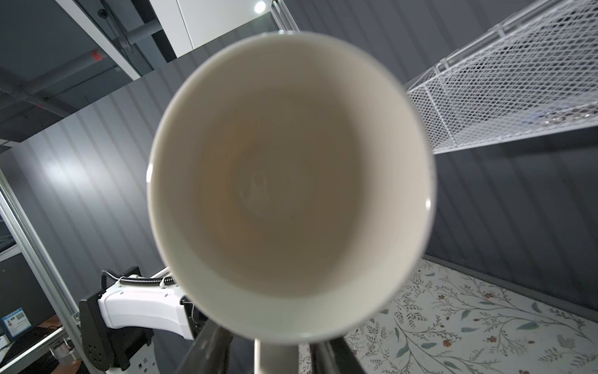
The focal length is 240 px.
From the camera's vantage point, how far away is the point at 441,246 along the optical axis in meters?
0.753

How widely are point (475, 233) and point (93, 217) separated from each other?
3.331 feet

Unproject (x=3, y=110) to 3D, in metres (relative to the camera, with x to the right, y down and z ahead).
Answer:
(-2.436, -0.583, 1.677)

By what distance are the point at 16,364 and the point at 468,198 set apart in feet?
4.436

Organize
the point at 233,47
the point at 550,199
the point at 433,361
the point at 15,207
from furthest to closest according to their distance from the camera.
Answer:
the point at 15,207 → the point at 433,361 → the point at 550,199 → the point at 233,47

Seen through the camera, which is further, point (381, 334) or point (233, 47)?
point (381, 334)

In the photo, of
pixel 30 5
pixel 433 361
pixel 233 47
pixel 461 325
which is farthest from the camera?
pixel 30 5

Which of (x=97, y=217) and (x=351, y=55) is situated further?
(x=97, y=217)

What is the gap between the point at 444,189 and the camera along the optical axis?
629mm

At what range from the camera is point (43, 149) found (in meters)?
0.609

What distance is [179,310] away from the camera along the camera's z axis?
0.903ft

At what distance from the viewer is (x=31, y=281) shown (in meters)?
0.644

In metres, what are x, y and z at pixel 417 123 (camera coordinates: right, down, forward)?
(0.031, -0.016, 0.068)

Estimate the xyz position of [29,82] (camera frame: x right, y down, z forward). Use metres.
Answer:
(-2.162, -0.779, 1.654)

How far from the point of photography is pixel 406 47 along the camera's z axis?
0.502 meters

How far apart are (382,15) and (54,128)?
91.1cm

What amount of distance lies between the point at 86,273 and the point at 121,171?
0.963 ft

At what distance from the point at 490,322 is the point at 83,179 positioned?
41.10 inches

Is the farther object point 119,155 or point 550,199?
point 119,155

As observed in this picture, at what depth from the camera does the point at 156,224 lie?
0.200ft

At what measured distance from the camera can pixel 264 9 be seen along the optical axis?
30.13 inches

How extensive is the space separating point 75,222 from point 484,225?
1059 mm

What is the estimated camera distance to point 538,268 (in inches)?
20.64
